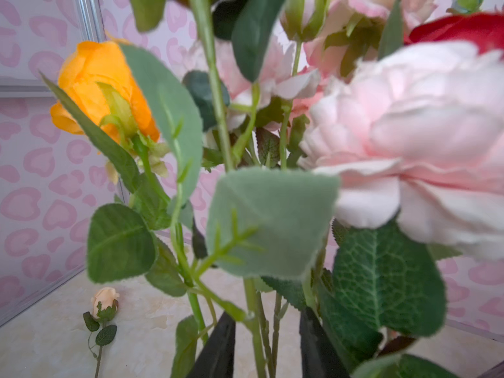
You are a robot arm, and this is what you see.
Which way does the green stem near 256,341 slide in the picture if it's pulled away from the orange rose near 96,64, right or left?
a. left
b. right
Answer:
b
A person facing the same way as the camera: which side of the green stem near 256,341 is the orange rose near 96,64 on for them, left or right?
a. right
b. left
Answer:
b
Printing this photo line by line beginning at the top, would the orange rose near 96,64 start printing later than the green stem near 256,341?
a. yes
b. no
Answer:
b
If a horizontal line swept up the image from its bottom edge, which would it touch first, the green stem near 256,341 or the orange rose near 96,64?
a. the orange rose
b. the green stem
Answer:
b
